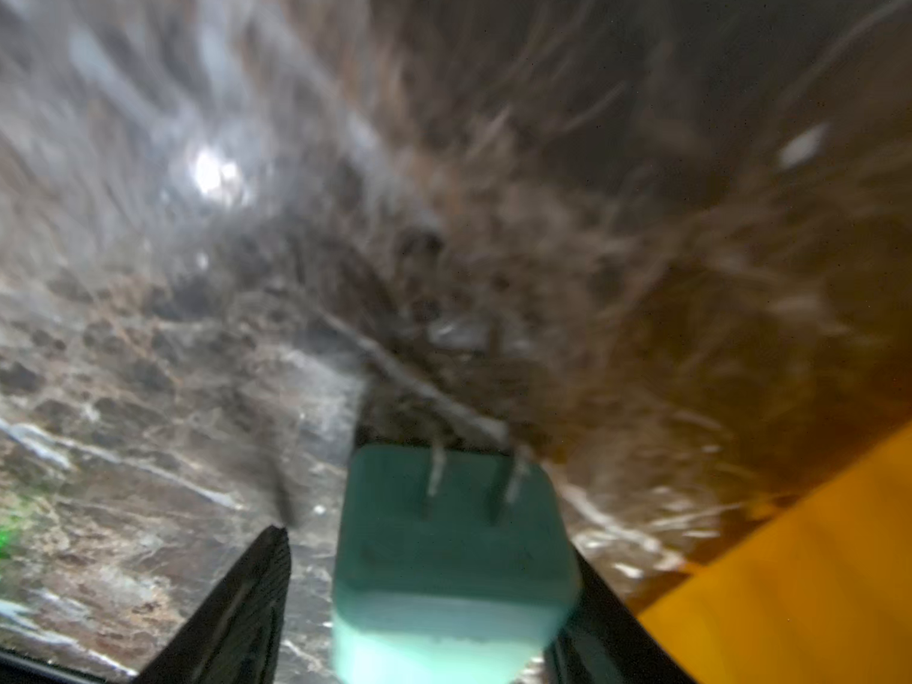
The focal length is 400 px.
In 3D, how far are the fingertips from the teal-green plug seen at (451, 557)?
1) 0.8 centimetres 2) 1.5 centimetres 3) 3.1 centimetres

3)

